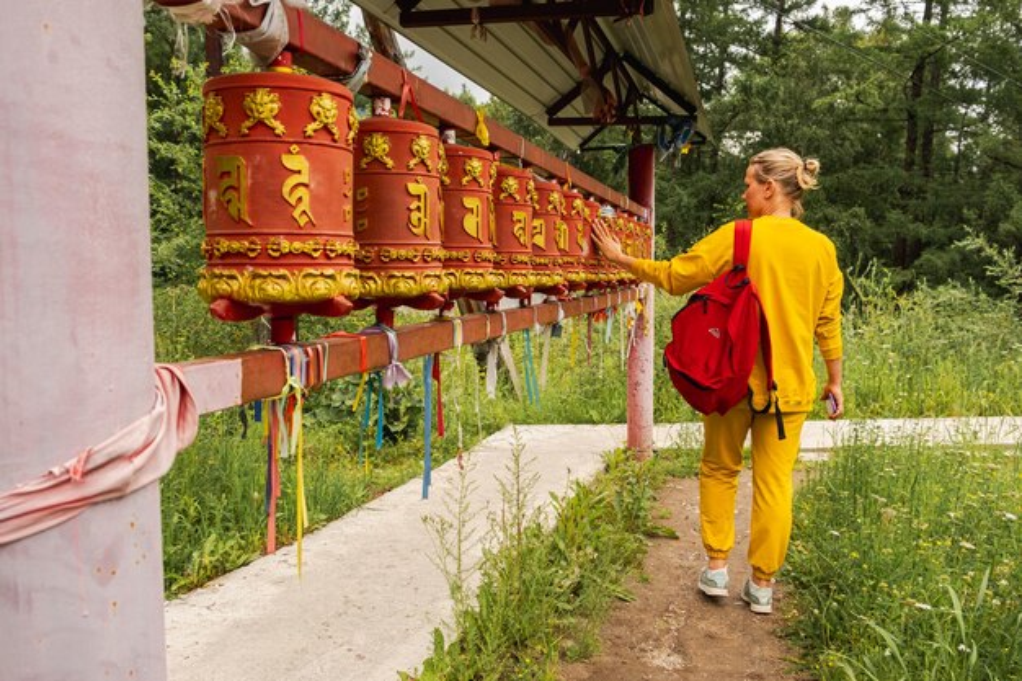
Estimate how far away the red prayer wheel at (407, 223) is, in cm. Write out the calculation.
Opposite edges: (393, 116), (403, 304)
Physical size ≈ 34.1 cm
Apparent size = √((403 − 393)² + (304 − 116)²) = 188 px
Focal length ≈ 880 px
Distance from the camera = focal length × physical size / apparent size = 880 × 34.1 / 188 = 159.6 cm
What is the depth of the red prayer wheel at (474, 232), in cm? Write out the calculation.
Opposite edges: (466, 146), (472, 299)
Physical size ≈ 33.5 cm
Apparent size = √((472 − 466)² + (299 − 146)²) = 153 px
Distance from the camera = focal length × physical size / apparent size = 880 × 33.5 / 153 = 192.7 cm
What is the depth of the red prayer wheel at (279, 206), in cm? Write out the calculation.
Opposite edges: (279, 66), (279, 313)
Physical size ≈ 35.5 cm
Apparent size = 313 − 66 = 247 px
Distance from the camera = focal length × physical size / apparent size = 880 × 35.5 / 247 = 126.5 cm
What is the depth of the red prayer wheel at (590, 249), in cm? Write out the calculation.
Opposite edges: (592, 198), (592, 289)
Physical size ≈ 33.5 cm
Apparent size = 289 − 198 = 91 px
Distance from the camera = focal length × physical size / apparent size = 880 × 33.5 / 91 = 324.0 cm
